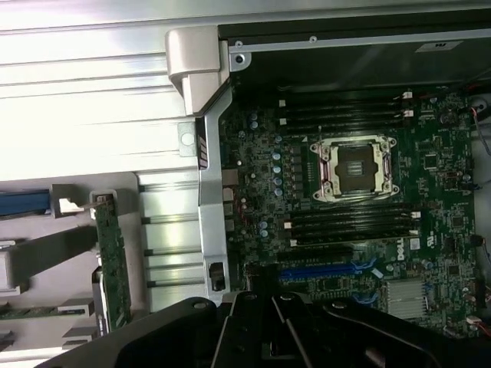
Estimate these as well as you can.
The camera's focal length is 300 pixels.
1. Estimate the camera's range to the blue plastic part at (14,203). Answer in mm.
276
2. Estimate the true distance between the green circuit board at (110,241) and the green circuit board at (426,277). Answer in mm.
364
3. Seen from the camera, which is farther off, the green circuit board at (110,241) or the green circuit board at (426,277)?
green circuit board at (426,277)
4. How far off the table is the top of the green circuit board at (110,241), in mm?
78
